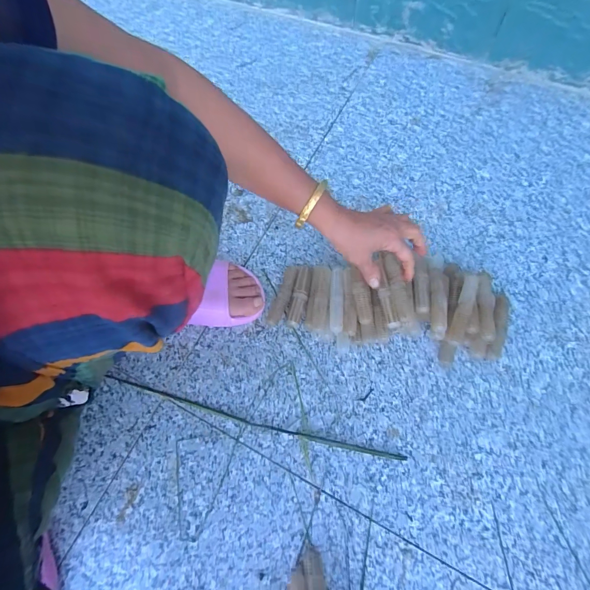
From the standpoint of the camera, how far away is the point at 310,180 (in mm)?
352

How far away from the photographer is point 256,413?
1.426ft

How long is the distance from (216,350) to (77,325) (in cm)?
31.8

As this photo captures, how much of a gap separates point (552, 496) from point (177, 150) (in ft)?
1.72

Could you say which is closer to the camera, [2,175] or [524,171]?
[2,175]

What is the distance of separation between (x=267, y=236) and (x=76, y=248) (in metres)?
0.42

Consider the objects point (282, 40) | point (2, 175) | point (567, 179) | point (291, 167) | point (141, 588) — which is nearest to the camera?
point (2, 175)

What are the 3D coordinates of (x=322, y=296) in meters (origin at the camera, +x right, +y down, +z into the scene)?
(0.038, 0.003, 0.462)

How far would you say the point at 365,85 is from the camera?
652 millimetres

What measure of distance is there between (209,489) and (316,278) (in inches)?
12.00

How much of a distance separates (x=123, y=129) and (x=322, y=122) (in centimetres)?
57.0

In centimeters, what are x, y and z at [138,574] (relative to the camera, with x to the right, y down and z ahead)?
(-18.0, 32.3, 38.0)

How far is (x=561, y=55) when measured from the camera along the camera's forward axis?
1.948ft

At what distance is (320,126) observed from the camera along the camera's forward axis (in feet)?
2.02

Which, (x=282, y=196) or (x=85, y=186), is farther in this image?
(x=282, y=196)

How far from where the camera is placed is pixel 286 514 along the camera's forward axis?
39.3 centimetres

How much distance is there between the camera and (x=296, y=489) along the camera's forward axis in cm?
40.2

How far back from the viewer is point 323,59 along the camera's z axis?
0.68 meters

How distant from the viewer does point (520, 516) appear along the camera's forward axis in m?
0.38

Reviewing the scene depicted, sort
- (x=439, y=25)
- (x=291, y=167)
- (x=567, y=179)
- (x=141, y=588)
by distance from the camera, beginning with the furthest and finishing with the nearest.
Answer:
(x=439, y=25) → (x=567, y=179) → (x=141, y=588) → (x=291, y=167)

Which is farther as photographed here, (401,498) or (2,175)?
(401,498)

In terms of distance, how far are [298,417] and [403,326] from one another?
181 mm

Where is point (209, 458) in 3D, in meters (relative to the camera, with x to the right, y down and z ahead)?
(-0.108, 0.208, 0.420)
